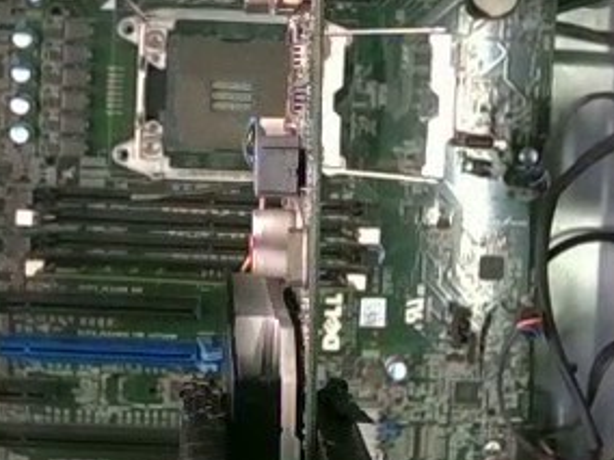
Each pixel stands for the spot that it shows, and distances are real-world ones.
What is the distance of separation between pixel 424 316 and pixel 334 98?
0.108 metres

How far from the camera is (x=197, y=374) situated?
15.31 inches

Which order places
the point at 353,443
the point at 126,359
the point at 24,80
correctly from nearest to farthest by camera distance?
the point at 353,443 → the point at 24,80 → the point at 126,359

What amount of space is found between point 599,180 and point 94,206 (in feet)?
0.766

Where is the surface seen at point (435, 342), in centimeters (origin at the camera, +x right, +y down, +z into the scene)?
(5.8, 5.0, 39.9)

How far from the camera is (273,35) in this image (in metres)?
0.369

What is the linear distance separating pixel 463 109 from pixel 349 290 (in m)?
0.095

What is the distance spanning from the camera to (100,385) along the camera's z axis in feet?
1.264

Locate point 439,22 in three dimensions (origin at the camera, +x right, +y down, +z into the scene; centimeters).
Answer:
(5.9, -9.2, 37.7)

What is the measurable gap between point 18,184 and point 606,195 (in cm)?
27.1

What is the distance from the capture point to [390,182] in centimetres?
38.5

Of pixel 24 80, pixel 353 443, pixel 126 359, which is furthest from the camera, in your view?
pixel 126 359

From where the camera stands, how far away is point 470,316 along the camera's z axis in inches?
15.64

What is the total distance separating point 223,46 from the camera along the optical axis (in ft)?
1.204

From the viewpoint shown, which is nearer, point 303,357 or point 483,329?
point 303,357

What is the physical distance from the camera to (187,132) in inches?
14.59

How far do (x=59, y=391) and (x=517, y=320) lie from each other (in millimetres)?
210

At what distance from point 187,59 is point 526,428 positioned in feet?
0.752

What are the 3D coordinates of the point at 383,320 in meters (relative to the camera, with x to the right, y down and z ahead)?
(0.034, 0.040, 0.395)

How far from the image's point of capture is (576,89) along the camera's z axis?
15.62 inches

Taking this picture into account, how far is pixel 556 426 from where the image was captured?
0.413 meters

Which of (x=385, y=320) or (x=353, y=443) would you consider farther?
(x=385, y=320)

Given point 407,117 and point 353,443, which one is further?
point 407,117
